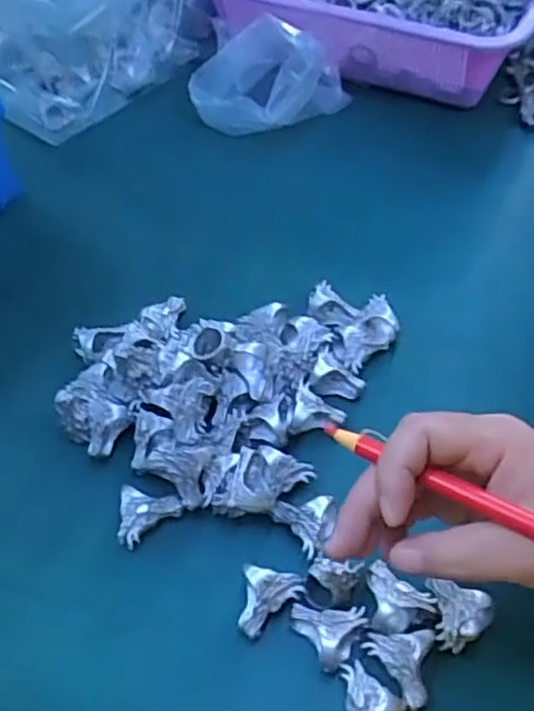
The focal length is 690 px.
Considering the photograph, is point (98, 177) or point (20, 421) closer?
point (20, 421)

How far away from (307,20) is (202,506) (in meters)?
0.389

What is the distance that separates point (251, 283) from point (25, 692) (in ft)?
1.134

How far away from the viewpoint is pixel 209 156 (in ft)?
1.979

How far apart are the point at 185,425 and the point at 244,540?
0.075 m

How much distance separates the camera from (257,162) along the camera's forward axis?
0.591 meters

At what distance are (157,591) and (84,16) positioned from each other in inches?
19.51

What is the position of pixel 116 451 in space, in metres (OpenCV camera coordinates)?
(-0.094, 0.061, 0.432)

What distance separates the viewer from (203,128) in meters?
0.612

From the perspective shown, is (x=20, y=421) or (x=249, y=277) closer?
(x=20, y=421)

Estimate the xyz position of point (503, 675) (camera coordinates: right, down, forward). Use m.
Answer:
(0.120, 0.163, 0.342)

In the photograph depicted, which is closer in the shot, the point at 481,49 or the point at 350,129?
the point at 481,49

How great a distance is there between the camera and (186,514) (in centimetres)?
40.0

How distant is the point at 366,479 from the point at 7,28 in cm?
54.7

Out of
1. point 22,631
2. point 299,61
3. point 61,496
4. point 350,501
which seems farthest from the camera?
point 299,61

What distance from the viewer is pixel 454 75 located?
535mm

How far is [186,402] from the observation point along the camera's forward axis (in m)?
0.405

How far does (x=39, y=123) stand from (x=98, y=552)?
40.8cm

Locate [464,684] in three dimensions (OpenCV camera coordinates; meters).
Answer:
(0.100, 0.166, 0.341)

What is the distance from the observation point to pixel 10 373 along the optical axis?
0.475 meters

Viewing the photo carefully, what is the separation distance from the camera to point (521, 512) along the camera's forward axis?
0.261 m

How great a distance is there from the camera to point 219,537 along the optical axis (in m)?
0.395

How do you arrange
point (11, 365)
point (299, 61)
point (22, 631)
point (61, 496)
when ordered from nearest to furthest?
point (22, 631) → point (61, 496) → point (11, 365) → point (299, 61)
